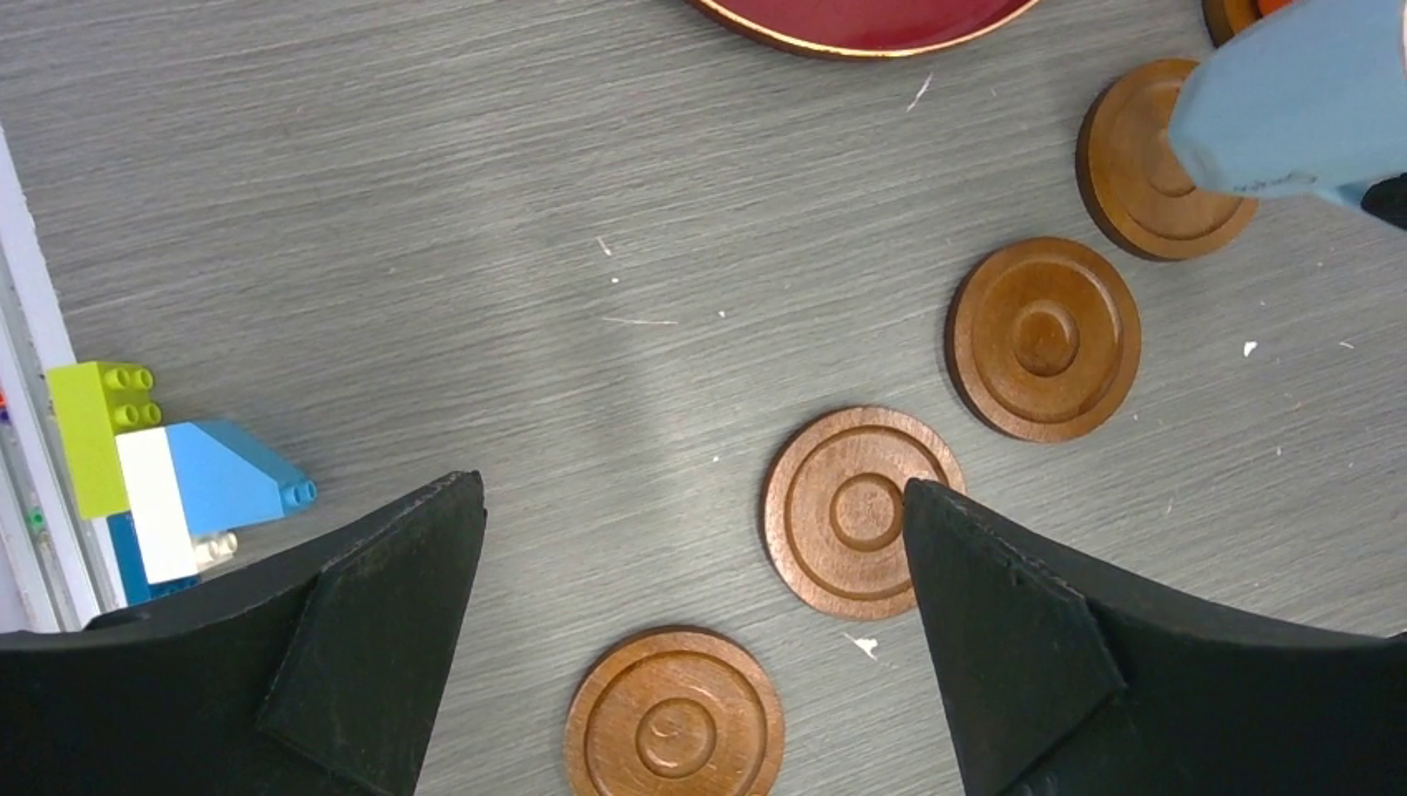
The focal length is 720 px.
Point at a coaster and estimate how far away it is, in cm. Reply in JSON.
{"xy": [1129, 166], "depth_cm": 38.6}
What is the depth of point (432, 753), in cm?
34.4
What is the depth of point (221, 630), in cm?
6.9
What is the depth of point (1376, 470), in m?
0.422
